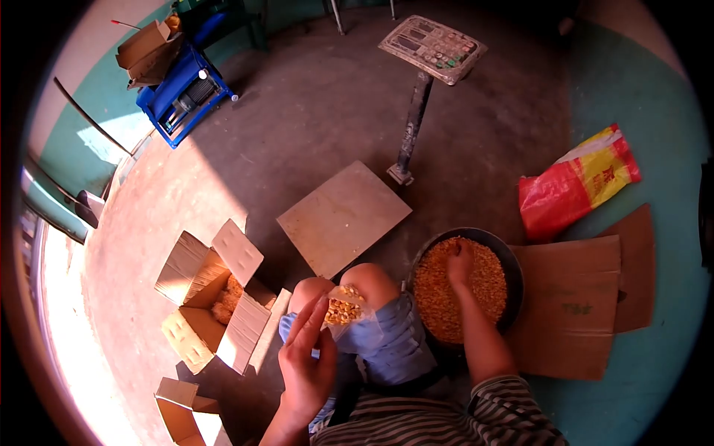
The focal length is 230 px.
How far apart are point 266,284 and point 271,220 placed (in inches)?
11.30

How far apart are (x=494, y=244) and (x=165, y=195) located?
171.2cm

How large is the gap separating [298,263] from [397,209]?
1.373 feet

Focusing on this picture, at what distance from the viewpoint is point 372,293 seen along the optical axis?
388 millimetres

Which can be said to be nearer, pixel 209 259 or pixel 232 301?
pixel 209 259

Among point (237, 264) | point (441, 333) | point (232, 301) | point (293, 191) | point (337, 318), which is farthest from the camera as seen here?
point (293, 191)

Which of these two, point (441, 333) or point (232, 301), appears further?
point (232, 301)

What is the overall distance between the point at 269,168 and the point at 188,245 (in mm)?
581

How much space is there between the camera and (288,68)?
1.407 m

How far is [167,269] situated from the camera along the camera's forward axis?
1.749 feet

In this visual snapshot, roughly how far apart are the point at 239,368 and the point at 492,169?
4.598ft

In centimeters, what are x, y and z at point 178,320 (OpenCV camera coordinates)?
(-67.4, 36.6, 53.1)

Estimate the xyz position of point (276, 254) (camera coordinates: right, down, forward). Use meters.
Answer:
(-0.363, 0.148, 0.835)

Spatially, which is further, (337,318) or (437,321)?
(437,321)

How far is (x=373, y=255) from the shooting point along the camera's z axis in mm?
910

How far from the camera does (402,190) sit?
1007 mm

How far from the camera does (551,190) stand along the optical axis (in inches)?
33.33

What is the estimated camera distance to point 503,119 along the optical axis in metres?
1.292

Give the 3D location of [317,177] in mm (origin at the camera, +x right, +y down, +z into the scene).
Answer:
(-253, -188, 1072)

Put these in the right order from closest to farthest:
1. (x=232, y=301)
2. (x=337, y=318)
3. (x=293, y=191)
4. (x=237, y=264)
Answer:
(x=337, y=318) < (x=237, y=264) < (x=232, y=301) < (x=293, y=191)

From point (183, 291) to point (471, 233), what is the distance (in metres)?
0.957

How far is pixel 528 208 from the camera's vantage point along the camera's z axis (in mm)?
923

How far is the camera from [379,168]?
107.8 cm
